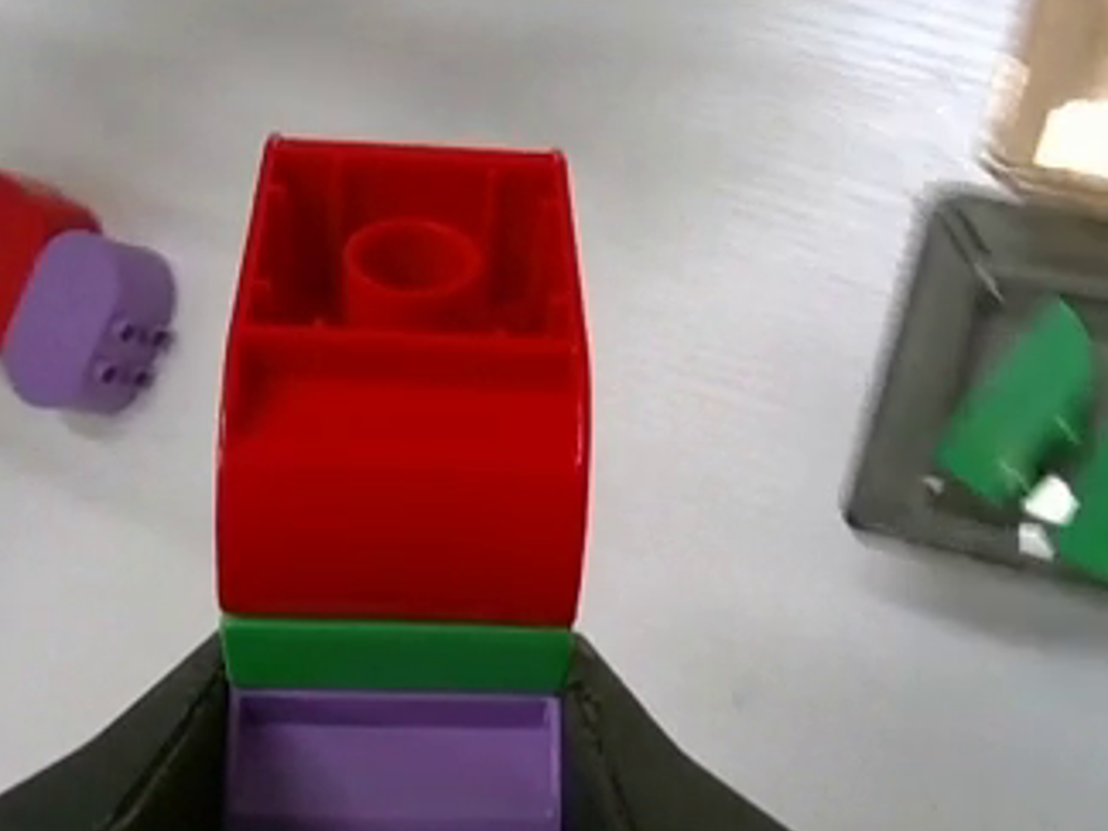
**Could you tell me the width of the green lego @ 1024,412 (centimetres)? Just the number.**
2.5

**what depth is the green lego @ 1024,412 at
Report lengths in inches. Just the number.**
12.4

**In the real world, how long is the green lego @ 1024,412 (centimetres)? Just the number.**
4.4

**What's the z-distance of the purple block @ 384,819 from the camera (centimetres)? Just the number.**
12.2

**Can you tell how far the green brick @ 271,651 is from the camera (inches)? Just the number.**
4.8

